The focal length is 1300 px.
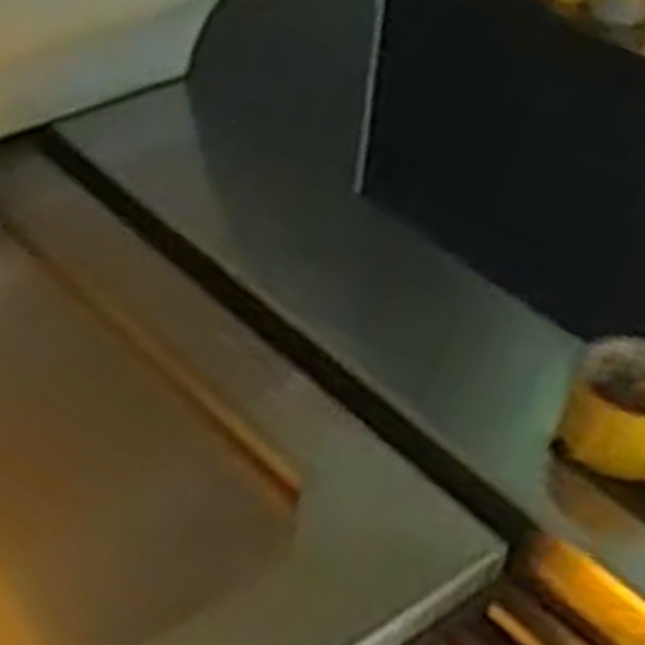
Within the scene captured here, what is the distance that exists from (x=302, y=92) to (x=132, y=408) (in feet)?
2.511

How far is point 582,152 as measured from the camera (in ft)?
5.523

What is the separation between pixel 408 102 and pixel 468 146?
0.327 feet

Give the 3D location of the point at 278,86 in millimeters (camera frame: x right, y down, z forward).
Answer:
(-59, -317, 1730)

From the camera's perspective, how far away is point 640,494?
0.920 m

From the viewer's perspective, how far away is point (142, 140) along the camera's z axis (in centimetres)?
117.0

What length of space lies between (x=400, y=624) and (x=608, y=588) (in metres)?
0.134

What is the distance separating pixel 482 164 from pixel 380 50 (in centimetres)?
21.0

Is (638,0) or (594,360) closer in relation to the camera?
(594,360)

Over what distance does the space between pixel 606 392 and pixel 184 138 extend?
483 mm

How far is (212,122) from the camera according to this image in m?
1.783

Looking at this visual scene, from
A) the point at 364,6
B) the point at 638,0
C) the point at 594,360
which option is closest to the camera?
the point at 594,360

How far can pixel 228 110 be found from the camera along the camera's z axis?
69.36 inches

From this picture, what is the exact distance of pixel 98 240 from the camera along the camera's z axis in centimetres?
111.5

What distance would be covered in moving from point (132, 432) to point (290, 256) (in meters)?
0.834

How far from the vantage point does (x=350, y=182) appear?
5.997 ft

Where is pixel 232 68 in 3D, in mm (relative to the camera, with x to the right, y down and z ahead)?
(-120, -340, 1718)

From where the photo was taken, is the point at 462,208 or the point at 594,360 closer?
the point at 594,360

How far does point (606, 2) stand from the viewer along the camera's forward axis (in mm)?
1427

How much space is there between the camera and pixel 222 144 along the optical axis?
179.9 centimetres

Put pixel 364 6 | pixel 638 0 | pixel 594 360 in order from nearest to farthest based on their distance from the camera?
pixel 594 360, pixel 638 0, pixel 364 6

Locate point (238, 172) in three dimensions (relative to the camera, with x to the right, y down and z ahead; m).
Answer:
(-0.119, -0.212, 1.830)
